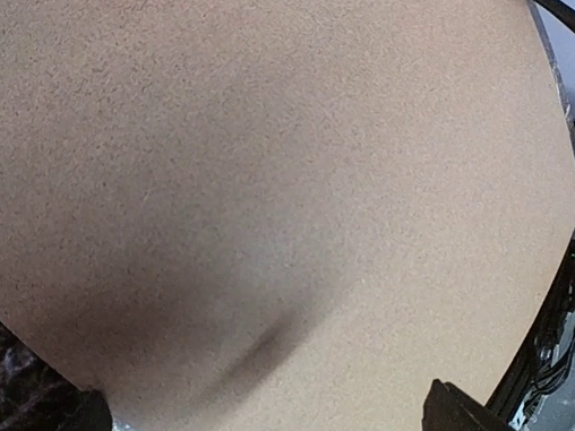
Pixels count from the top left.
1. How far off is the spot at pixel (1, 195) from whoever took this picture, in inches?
3.0 in from the camera.
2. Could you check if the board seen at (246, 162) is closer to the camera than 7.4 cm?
Nope.
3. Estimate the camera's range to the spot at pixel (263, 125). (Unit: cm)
Close to 11.5 cm.
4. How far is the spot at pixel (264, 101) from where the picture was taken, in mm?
It's roughly 115 mm from the lens.
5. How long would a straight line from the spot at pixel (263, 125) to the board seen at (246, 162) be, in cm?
Just about 1.3 cm.
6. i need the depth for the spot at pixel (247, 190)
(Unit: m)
It's about 0.114 m away.
